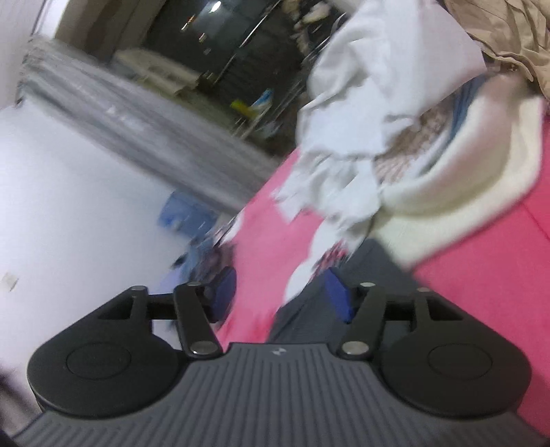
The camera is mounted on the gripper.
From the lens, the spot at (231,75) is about 2907 millimeters away.
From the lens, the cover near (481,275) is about 183 millimeters away.
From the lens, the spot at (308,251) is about 462 millimeters away.
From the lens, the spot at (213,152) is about 1634 millimeters away.
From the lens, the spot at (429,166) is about 238 millimeters away.
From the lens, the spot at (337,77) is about 420 millimeters away.
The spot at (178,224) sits 1716 millimeters from the camera.
